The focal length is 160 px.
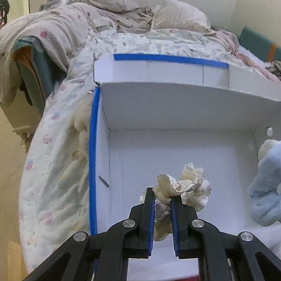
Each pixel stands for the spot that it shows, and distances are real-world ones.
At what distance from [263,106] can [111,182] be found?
12.04 inches

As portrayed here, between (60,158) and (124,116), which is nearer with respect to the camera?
(124,116)

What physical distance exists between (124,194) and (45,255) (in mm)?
189

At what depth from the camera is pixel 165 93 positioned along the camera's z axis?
0.214 metres

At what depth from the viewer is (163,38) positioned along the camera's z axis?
769 mm

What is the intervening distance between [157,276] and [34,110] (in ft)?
2.829

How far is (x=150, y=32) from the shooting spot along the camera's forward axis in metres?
0.834

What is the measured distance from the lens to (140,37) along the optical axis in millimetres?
812

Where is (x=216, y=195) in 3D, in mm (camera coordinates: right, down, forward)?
(137, 99, 256)

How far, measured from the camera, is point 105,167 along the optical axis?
0.232 meters

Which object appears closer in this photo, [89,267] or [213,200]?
[89,267]

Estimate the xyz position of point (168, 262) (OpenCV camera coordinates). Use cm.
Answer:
(2.8, 14.5, 14.8)

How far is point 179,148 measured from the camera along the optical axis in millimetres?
291

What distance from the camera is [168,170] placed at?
0.900ft

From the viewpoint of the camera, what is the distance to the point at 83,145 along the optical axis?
27.8 cm

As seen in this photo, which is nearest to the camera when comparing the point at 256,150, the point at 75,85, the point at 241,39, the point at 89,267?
the point at 89,267

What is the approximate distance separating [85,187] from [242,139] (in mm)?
344
